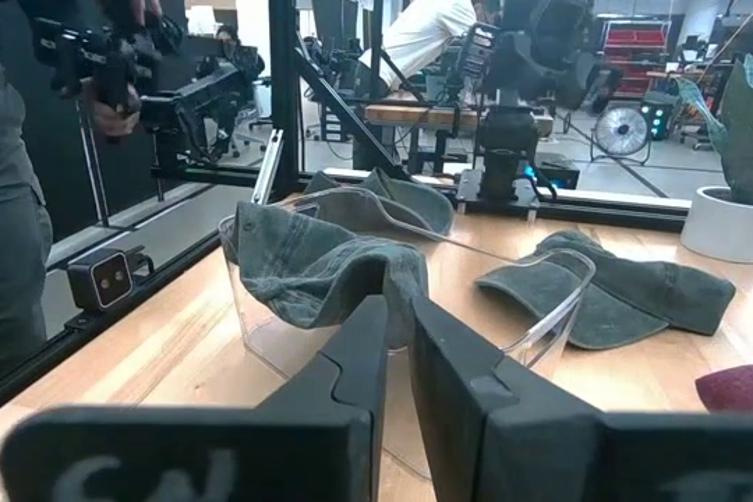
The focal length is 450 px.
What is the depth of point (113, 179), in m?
3.25
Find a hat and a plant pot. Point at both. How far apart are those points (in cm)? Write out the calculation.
Hat: at (647, 297), depth ~ 45.3 cm
Plant pot: at (731, 230), depth ~ 59.7 cm
Difference in the image plane ~ 22.1 cm
Depth difference = 59.7 - 45.3 = 14.4 cm
Total distance = sqrt(difference in the image plane**2 + depth difference**2) = sqrt(22.1**2 + 14.4**2) = 26.4 cm
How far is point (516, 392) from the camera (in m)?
0.06
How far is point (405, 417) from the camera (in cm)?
31.5
